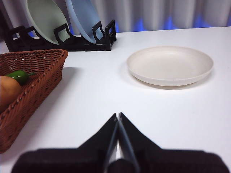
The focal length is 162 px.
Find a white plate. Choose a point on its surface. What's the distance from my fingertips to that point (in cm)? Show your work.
Where the fingertips would meet: pixel (119, 124), depth ≈ 12.3 cm
White plate: pixel (169, 65), depth ≈ 42.2 cm
Forward = object depth − fingertip depth = 42.2 − 12.3 = 29.9 cm
Right of the fingertips ≈ 13.2 cm
Down from the fingertips ≈ -8.2 cm
Straight-line distance = √(forward² + right² + down²) = √(29.9² + 13.2² + (-8.2)²) = 33.7 cm
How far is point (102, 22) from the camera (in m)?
0.761
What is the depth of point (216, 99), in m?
0.301
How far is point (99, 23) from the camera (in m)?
0.613
